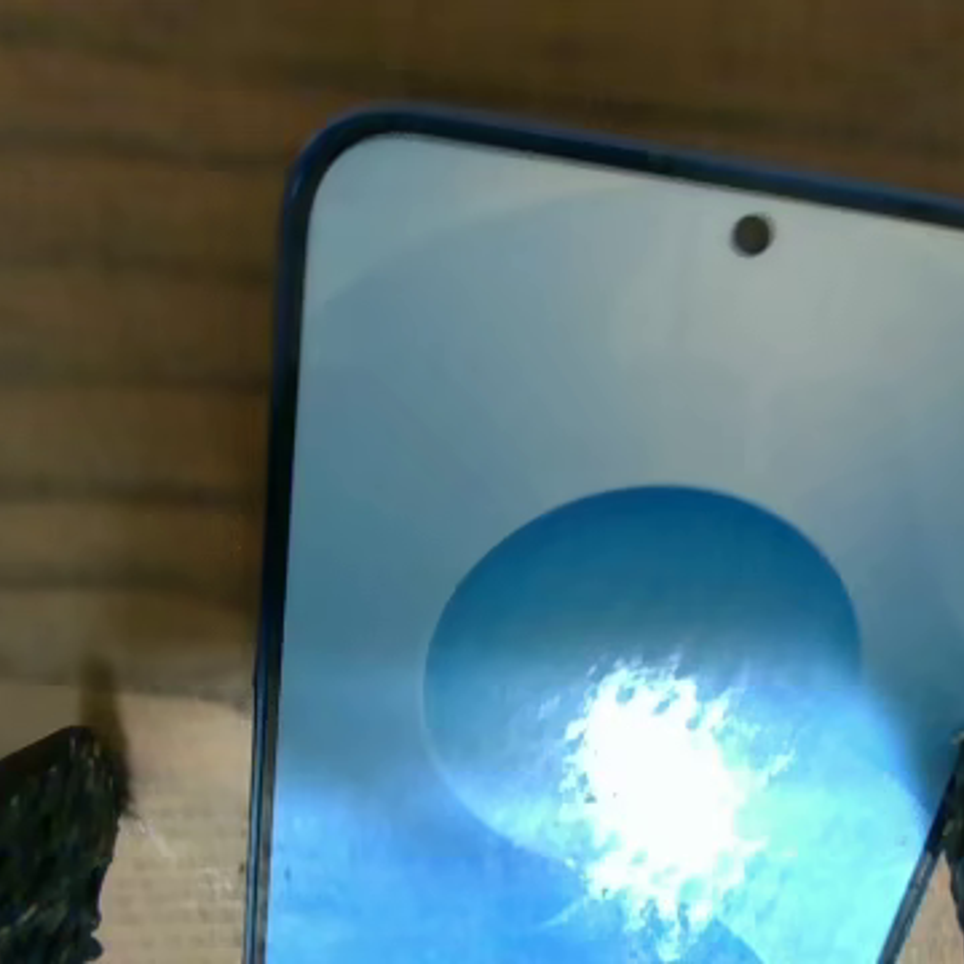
* **fingertips to the phone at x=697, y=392:** 5 cm.
